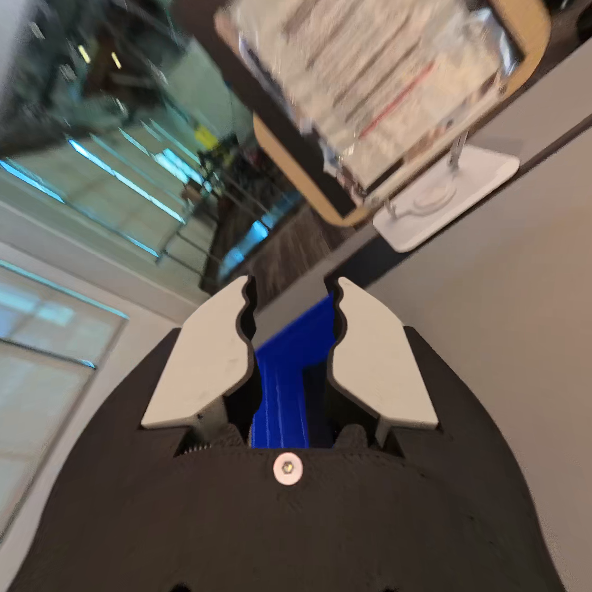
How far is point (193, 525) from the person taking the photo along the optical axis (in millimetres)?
42

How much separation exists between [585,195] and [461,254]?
5.63 inches

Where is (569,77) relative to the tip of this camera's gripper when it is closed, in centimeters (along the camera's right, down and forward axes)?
(45.9, -35.7, 27.1)

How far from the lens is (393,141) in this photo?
358 mm

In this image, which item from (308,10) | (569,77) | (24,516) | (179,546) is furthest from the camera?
(24,516)

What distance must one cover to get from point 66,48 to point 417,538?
4716mm

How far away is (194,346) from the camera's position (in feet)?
0.271

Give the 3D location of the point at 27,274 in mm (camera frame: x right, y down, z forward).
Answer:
(-2655, -215, 2457)

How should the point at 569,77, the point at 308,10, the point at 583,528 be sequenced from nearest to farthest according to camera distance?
the point at 583,528, the point at 308,10, the point at 569,77

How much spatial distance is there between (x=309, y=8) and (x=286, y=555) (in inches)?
18.89

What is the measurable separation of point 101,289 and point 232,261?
5.246 ft

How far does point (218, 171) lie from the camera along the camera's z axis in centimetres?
320.1

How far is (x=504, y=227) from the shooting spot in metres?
0.362

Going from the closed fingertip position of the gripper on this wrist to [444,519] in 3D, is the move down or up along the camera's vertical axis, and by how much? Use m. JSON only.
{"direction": "down", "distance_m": 0.047}

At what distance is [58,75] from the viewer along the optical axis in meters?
2.817

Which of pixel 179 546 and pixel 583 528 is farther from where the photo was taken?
pixel 583 528

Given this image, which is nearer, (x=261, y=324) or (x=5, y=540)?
(x=261, y=324)

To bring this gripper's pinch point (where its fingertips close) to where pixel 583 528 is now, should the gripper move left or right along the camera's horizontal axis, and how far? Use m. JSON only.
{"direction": "right", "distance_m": 0.227}

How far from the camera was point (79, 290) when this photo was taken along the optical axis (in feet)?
8.997

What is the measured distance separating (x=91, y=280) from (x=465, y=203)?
3573 millimetres

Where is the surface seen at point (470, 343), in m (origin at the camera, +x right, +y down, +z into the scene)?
(0.222, 0.060, 0.316)

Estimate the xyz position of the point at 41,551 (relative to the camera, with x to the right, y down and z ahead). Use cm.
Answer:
(-4.3, 4.3, 4.2)

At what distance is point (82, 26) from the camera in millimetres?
2777

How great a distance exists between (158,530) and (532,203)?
50.4 centimetres

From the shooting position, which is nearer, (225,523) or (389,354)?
(225,523)

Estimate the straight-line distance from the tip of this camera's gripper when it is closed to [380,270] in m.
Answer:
0.388

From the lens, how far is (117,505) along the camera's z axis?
0.145 ft
